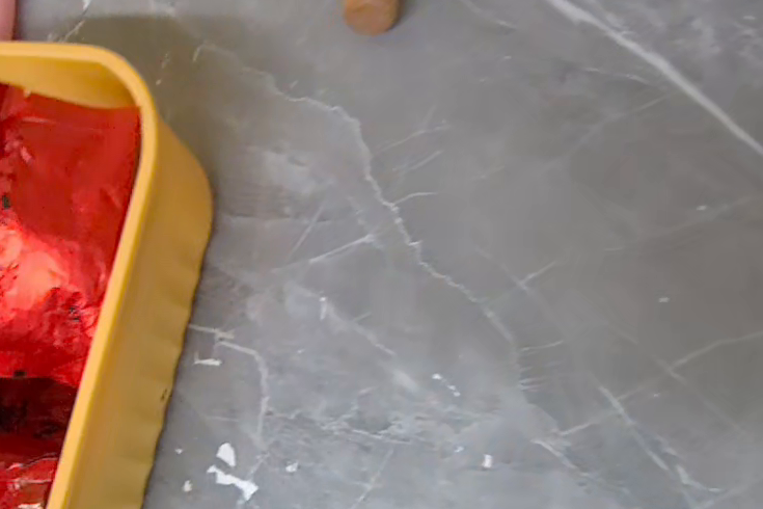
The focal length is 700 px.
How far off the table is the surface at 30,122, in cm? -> 9 cm
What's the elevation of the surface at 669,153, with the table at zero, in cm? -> 0 cm
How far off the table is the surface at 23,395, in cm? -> 4 cm
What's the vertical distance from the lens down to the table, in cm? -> 26 cm
